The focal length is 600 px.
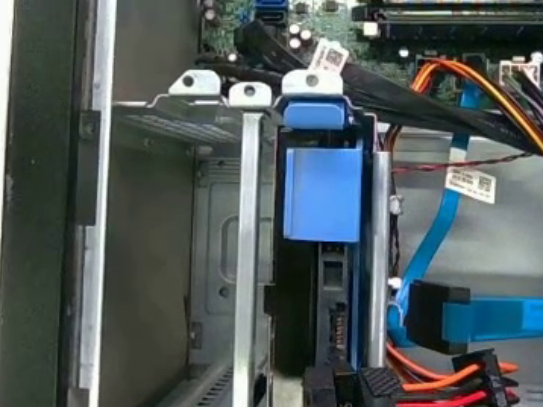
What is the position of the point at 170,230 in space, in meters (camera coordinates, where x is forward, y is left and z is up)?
(0.297, 0.048, -0.012)

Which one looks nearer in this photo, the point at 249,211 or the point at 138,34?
the point at 249,211

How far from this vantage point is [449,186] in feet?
0.834

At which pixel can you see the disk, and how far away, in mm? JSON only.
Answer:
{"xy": [322, 193], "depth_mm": 169}

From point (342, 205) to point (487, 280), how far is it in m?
0.177

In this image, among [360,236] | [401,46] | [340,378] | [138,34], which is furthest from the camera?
[401,46]

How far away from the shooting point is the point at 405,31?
0.286 metres

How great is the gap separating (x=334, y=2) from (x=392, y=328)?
17.0 centimetres

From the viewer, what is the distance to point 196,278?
1.091 ft

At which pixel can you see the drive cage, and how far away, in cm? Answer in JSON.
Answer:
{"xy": [240, 248], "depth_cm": 17.7}

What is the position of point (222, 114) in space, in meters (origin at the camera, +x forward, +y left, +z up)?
(0.194, 0.016, 0.029)

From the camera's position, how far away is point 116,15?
0.170 meters

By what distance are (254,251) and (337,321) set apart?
3.1 centimetres

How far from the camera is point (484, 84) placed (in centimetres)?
25.1

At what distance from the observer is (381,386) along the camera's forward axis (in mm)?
142

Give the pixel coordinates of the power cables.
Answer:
(442, 377)

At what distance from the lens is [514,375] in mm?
313

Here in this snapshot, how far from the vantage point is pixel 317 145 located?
17.2 centimetres

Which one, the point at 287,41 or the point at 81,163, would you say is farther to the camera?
the point at 287,41

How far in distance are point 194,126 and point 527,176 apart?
0.180 m
